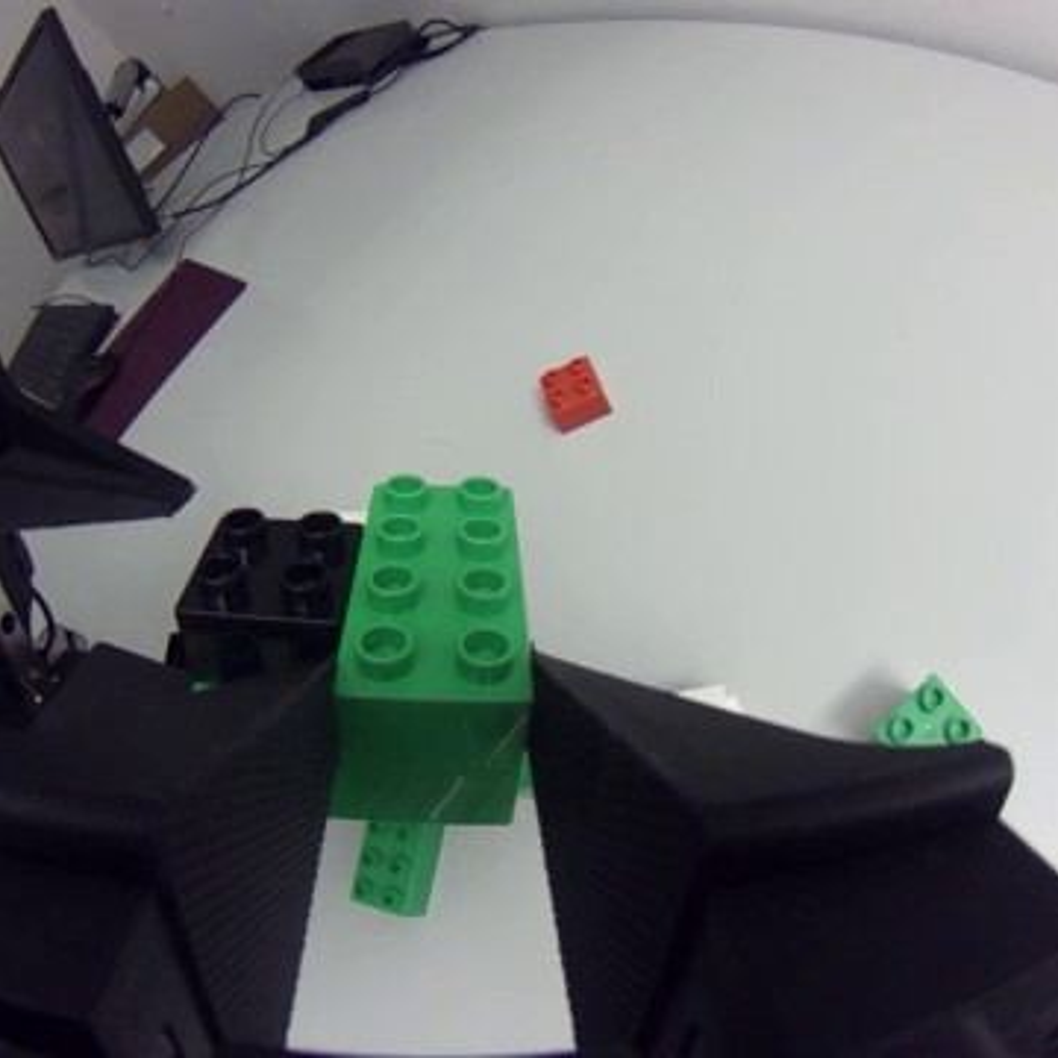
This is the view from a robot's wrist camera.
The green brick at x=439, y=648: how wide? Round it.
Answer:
3 cm
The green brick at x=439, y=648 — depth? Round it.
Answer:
11 cm
